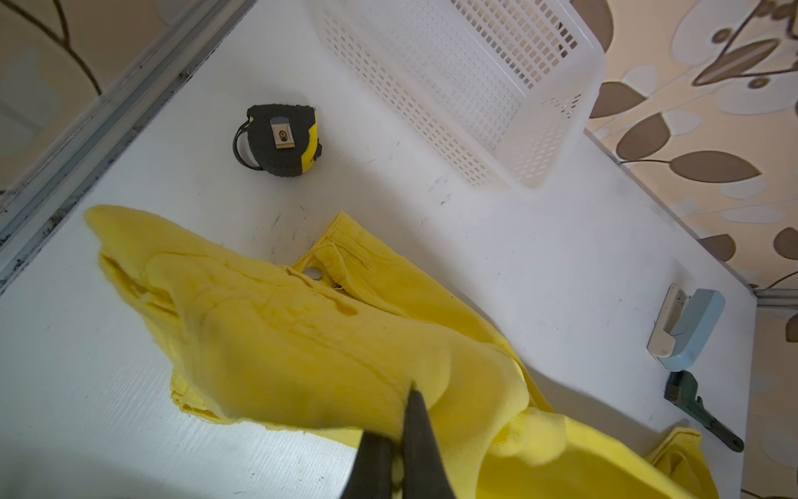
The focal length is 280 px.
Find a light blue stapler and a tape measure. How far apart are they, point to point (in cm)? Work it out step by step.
Light blue stapler: pixel (688, 317), depth ≈ 48.6 cm
Tape measure: pixel (281, 127), depth ≈ 29.0 cm
Gap in the image plane ≈ 67.2 cm
Depth gap = 48.6 - 29.0 = 19.6 cm
Straight-line distance = √(gap in the image plane² + depth gap²) = √(67.2² + 19.6²) = 70.0 cm
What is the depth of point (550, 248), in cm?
44.5
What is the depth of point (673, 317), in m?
0.507
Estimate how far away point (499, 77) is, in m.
0.445
